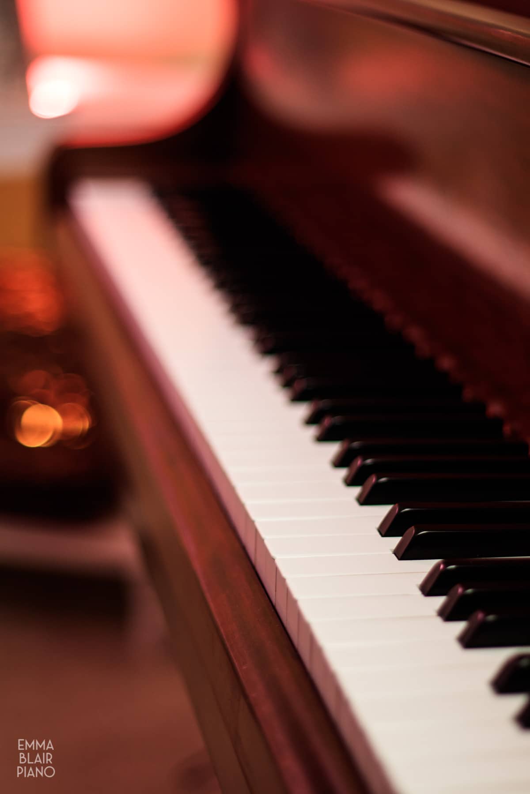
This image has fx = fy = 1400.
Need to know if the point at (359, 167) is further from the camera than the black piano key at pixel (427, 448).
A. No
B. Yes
B
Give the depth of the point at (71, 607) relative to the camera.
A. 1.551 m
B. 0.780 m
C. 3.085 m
B
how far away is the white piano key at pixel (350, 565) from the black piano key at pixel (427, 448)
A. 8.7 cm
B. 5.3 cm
A
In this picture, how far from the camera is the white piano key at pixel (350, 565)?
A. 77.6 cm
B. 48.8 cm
B
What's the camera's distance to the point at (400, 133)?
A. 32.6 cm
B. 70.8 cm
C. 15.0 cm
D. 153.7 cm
B
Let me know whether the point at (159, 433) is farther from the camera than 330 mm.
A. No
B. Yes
B
